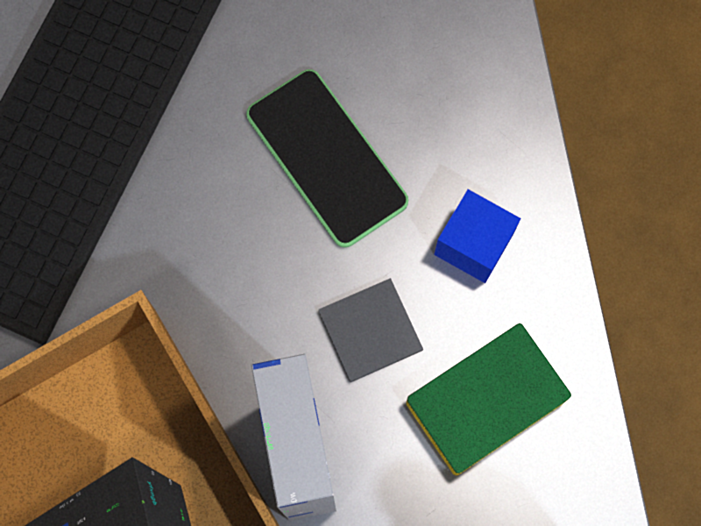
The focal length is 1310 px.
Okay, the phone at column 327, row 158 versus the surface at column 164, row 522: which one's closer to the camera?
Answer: the surface at column 164, row 522
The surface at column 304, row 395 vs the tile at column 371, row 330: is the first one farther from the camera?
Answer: no
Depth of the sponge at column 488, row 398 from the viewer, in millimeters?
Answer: 1042 millimeters
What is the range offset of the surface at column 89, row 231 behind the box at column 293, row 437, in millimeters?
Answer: 213 millimeters
